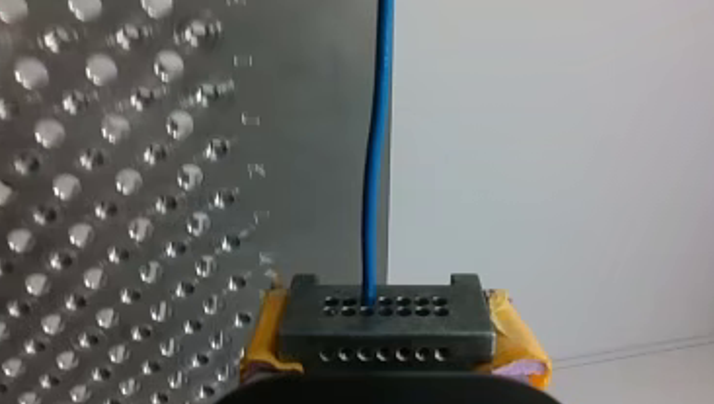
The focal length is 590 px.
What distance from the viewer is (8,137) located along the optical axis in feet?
0.626

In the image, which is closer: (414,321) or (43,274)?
(414,321)

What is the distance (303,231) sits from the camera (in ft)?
0.750

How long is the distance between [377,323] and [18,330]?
0.179 meters

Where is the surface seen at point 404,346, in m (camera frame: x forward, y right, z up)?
(0.109, 0.009, -0.027)

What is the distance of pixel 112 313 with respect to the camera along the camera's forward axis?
0.762 ft

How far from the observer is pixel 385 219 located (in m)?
0.236

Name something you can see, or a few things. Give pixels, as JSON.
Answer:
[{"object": "cable", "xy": [379, 153]}]

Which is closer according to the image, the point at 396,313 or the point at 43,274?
the point at 396,313

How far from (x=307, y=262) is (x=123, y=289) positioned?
7.0 cm

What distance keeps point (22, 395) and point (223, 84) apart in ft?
0.526

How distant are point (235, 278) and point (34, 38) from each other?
108 mm

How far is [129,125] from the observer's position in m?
0.196

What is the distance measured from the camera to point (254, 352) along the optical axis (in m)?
0.114

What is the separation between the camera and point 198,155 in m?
0.205

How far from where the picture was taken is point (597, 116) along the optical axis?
47.3 centimetres

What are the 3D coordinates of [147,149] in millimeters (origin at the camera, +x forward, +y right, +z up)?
(201, -70, 18)
